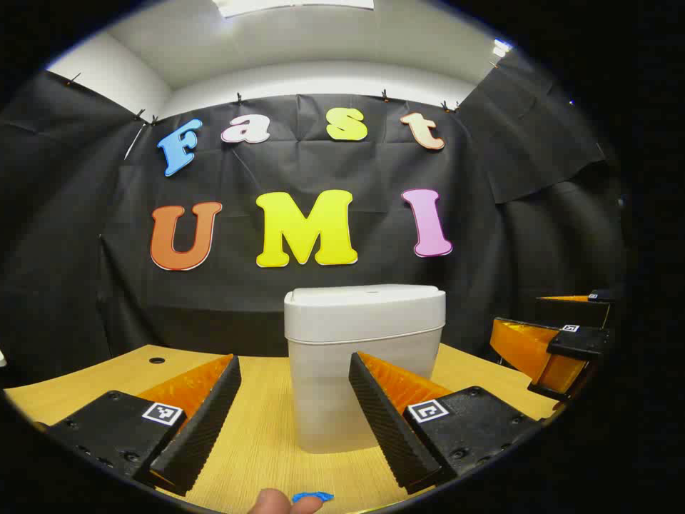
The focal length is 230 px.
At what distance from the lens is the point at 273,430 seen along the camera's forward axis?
9.97 inches

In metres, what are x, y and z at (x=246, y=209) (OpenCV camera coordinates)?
(-0.328, -0.192, 0.726)

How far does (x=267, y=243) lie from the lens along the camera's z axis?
27.85 inches

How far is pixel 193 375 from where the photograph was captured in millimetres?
89

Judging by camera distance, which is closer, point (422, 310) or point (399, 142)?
point (422, 310)

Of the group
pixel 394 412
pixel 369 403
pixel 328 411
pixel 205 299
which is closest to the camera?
pixel 394 412

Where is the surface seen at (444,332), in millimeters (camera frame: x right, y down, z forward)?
(408, 317, 772)

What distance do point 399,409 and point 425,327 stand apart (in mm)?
143

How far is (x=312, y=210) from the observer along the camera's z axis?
762mm

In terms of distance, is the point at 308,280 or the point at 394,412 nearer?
the point at 394,412

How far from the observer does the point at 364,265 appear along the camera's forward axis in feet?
2.52

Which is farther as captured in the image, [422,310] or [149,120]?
[149,120]

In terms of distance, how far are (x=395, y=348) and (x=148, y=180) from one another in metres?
1.07

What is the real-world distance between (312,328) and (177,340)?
699mm

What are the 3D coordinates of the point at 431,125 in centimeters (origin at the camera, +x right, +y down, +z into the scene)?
(49.0, -74.3, 90.8)

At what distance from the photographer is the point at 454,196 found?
83.8 cm

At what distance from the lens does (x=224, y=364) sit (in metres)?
0.11

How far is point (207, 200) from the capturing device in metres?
0.70

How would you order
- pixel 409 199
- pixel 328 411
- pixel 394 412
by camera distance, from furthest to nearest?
pixel 409 199 → pixel 328 411 → pixel 394 412

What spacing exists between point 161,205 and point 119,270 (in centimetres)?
33.8

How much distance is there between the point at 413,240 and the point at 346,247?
251 mm

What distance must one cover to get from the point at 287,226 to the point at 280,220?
3.7 centimetres

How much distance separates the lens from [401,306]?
20.4 centimetres
